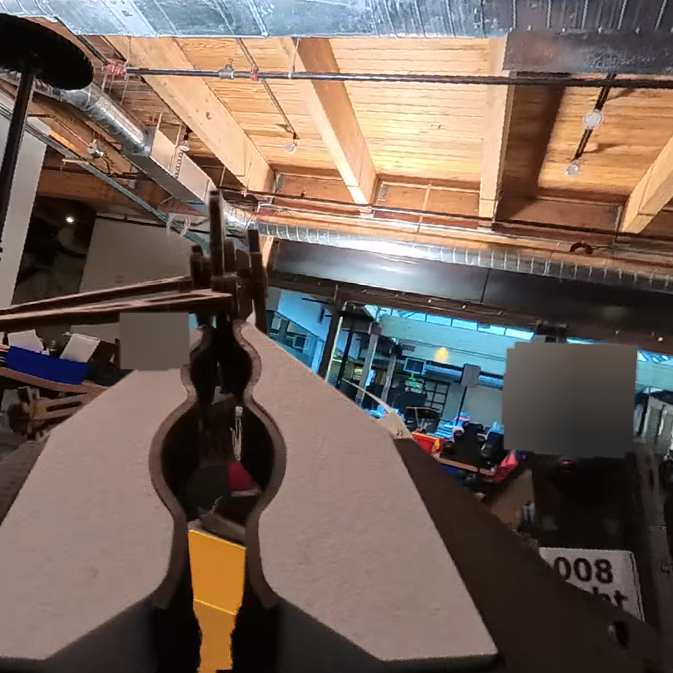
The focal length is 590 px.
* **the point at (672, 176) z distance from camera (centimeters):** 478
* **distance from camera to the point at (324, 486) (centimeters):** 9
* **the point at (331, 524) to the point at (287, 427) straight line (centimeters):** 2
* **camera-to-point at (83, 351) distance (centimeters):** 240
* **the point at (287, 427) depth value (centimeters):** 10
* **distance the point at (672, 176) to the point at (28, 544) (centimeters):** 536
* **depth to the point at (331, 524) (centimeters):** 8
